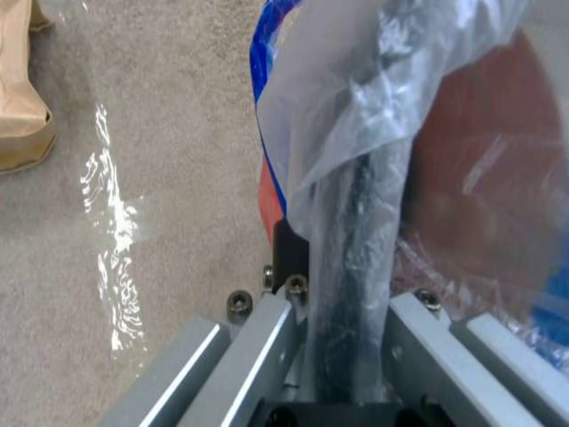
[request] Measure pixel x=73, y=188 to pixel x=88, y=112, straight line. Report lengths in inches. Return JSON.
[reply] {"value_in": 2.8}
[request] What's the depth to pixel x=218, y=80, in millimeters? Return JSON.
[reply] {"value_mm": 388}
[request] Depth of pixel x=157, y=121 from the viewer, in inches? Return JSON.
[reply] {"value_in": 14.5}
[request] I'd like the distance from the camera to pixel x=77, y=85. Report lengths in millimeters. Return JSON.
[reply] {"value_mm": 348}
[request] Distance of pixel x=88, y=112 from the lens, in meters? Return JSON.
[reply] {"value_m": 0.350}
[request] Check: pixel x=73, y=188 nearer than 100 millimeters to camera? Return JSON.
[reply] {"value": false}
